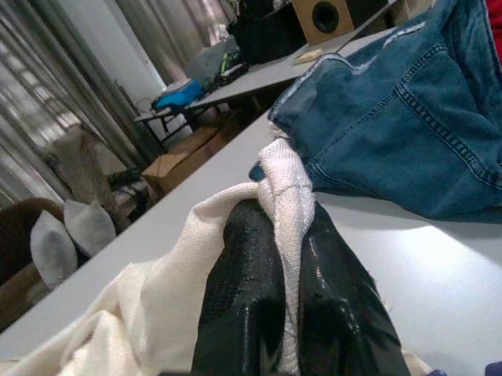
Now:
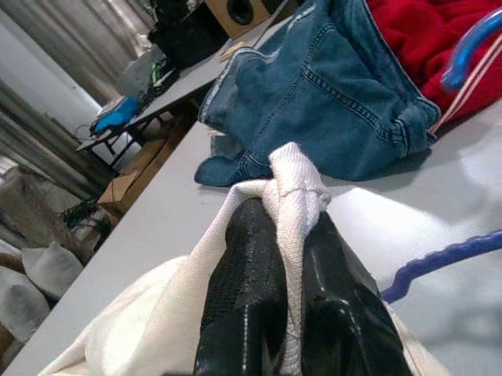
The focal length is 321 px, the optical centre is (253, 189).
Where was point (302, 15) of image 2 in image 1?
[405, 31]
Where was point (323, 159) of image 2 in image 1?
[399, 186]
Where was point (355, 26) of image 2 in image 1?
[471, 52]
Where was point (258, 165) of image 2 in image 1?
[323, 176]
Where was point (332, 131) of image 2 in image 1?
[416, 160]
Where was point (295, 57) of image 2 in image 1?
[390, 73]
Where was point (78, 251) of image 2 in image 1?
[114, 215]
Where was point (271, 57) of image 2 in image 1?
[358, 69]
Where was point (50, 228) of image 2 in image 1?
[95, 187]
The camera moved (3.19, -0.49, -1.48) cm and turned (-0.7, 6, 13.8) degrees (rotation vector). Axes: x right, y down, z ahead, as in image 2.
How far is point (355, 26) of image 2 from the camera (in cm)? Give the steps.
Same point in image 1: (471, 52)
Lens distortion: small
Corrected for the turn = (471, 52) rotated by (0.7, -6, -13.8) degrees = (390, 13)
Shift in x = 390 - 355 = 35 px
Pixels from centre = 390 - 253 = 137 px
Depth = (focal length · move right - pixels from centre · move ahead) / shift = (321 · 3.19 - 137 · (-1.48)) / 35 = (1023.99 - (-202.76)) / 35 = 1226.75 / 35 = 35.0 cm
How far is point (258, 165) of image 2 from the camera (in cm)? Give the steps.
Same point in image 1: (323, 176)
Lens distortion: small
Corrected for the turn = (323, 176) rotated by (0.7, -6, -13.8) degrees = (283, 160)
Shift in x = 283 - 258 = 25 px
Pixels from centre = 283 - 253 = 30 px
Depth = (focal length · move right - pixels from centre · move ahead) / shift = (321 · 3.19 - 30 · (-1.48)) / 25 = (1023.99 - (-44.4)) / 25 = 1068.39 / 25 = 42.7 cm
